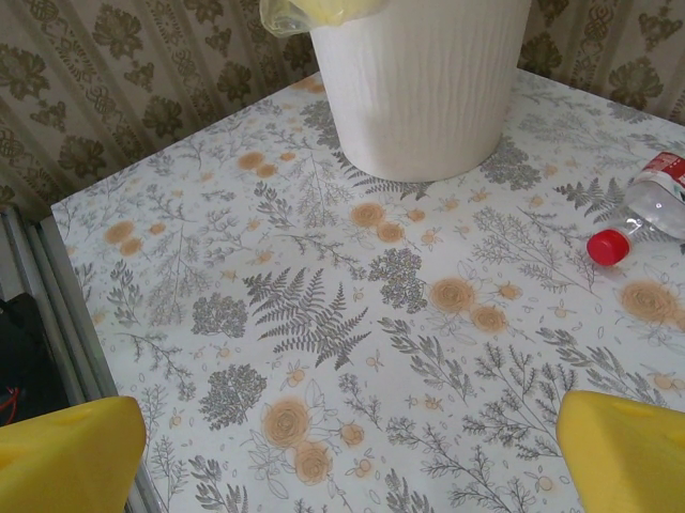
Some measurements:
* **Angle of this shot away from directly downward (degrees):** 41
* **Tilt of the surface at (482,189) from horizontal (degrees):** 0
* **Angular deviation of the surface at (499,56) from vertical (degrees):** 4
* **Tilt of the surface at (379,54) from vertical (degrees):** 10
